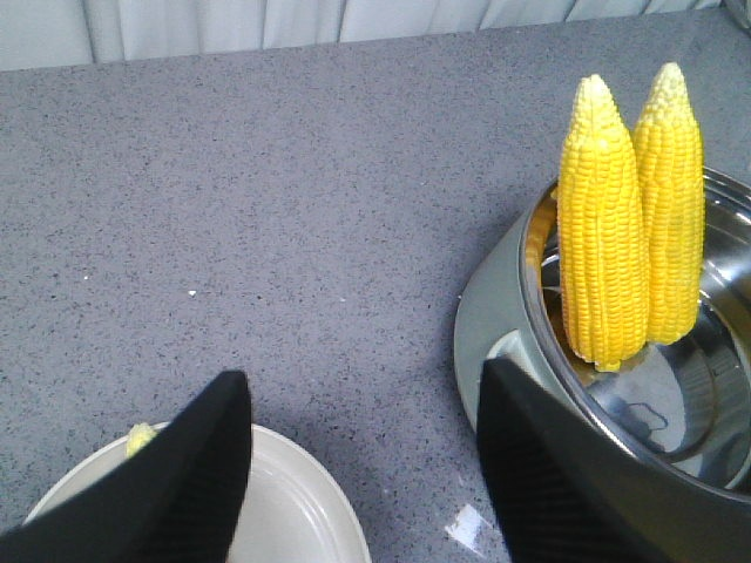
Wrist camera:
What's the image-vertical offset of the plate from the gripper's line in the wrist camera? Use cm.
down by 20.1 centimetres
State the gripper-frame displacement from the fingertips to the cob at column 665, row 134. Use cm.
right by 18.5 centimetres, up by 1.0 centimetres, forward by 25.1 centimetres
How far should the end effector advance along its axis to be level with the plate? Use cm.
around 16.5 centimetres
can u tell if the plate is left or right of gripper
left
